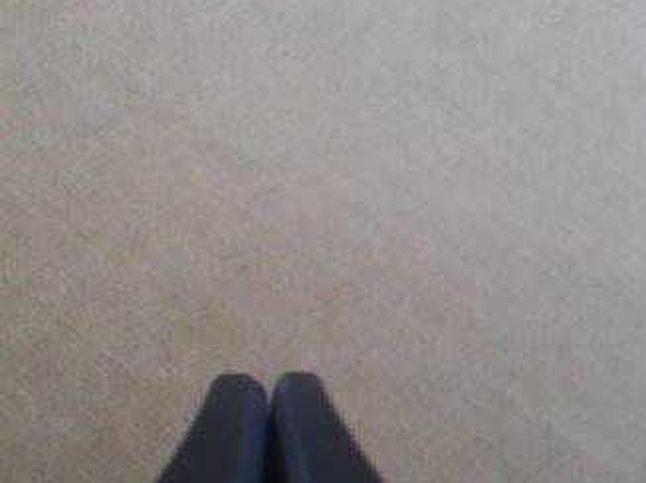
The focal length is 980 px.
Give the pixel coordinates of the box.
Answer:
(452, 113)

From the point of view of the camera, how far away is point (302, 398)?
11.0cm

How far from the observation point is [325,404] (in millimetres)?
108

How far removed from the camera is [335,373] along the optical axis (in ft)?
0.65

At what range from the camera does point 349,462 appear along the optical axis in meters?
0.10
